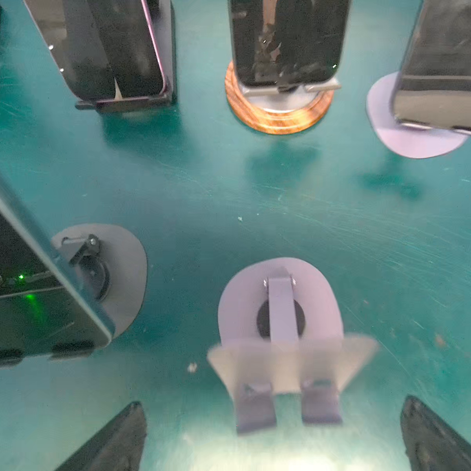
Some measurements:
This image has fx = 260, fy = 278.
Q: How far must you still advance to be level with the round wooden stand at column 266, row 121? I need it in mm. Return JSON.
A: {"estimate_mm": 172}
